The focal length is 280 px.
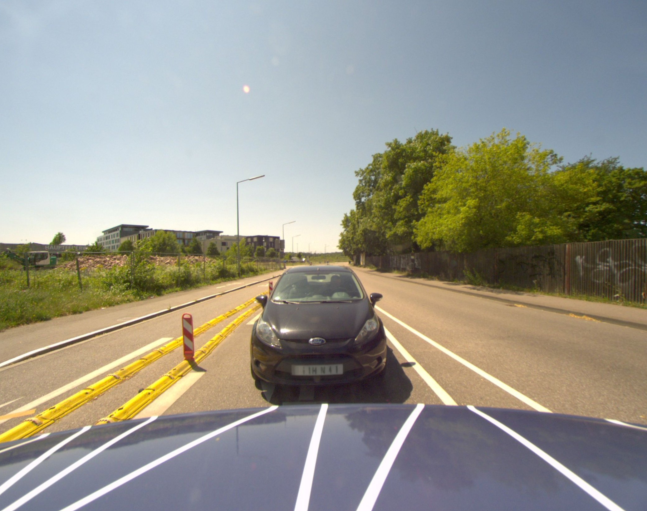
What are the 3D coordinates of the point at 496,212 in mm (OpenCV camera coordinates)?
(8999, -2209, 14759)

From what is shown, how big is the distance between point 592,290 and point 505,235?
20.0ft

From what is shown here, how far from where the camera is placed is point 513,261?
13.6 m

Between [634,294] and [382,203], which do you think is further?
[382,203]

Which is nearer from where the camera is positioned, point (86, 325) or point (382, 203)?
point (86, 325)

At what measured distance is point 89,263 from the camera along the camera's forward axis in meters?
30.2

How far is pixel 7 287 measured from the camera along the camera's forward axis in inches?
566

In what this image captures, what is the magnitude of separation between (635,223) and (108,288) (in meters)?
65.0

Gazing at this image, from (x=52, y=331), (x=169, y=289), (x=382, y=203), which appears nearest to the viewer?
(x=52, y=331)

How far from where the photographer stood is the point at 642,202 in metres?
43.2

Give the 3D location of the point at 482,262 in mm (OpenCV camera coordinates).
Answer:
(8966, 394, 15990)

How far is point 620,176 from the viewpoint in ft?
147

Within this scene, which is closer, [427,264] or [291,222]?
[427,264]

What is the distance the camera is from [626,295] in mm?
8849

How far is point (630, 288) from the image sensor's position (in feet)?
28.5

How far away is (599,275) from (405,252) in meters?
19.7

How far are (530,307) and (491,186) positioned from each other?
292 inches

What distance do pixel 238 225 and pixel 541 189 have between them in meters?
20.7

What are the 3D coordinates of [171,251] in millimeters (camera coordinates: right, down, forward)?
(-34213, -851, 63999)

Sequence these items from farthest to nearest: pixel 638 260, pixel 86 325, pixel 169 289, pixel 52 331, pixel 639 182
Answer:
1. pixel 639 182
2. pixel 169 289
3. pixel 638 260
4. pixel 86 325
5. pixel 52 331

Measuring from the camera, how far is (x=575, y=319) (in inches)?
310

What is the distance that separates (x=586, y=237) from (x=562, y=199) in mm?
45106

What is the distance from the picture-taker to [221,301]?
12.4m
